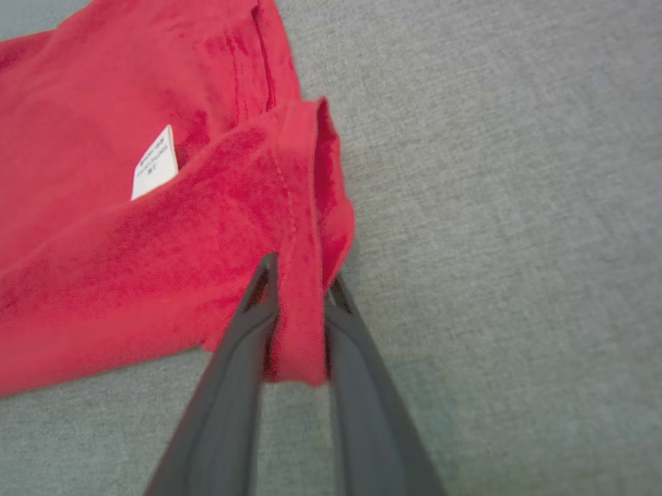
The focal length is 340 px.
How far off is the surface at [440, 26] from whoever took this picture in cm? No need to be exact. Answer: 14 cm
Estimate depth: the surface at [552, 368]. Give it in cm. No need to be exact. Answer: 10 cm
Quick one: depth of the surface at [601, 178] in cm? No need to be exact. Answer: 11 cm
Quick check: how far is the surface at [552, 368] from the surface at [440, 26] in cm? No need to be exact. Answer: 13 cm
Camera distance of the surface at [364, 250] in cm? No need to be exact. Answer: 12 cm
